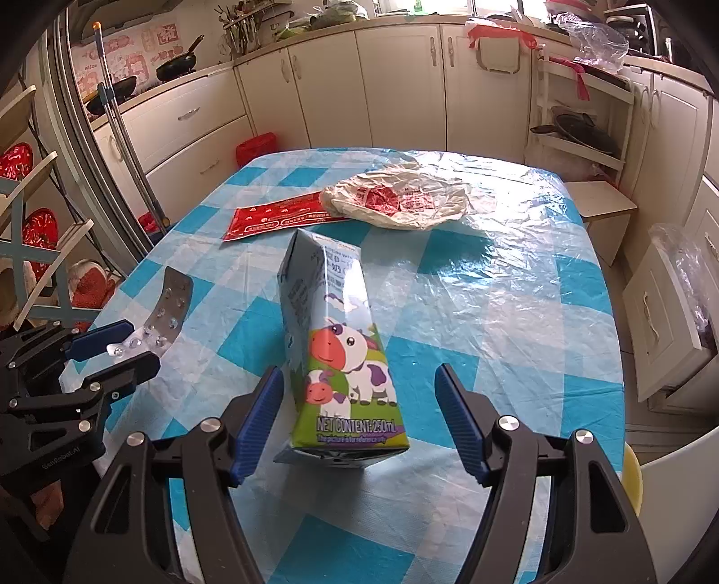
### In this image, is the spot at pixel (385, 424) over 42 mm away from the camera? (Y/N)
Y

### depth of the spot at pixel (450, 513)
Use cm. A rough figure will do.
Its depth is about 9 cm.

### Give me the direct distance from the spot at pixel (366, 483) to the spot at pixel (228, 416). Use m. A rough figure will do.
About 0.07 m, straight-line.

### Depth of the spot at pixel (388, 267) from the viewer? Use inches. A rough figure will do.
Close to 8 in.

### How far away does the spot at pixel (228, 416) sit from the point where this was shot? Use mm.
Close to 78 mm.

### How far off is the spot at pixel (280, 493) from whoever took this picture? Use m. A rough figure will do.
Depth: 0.11 m.

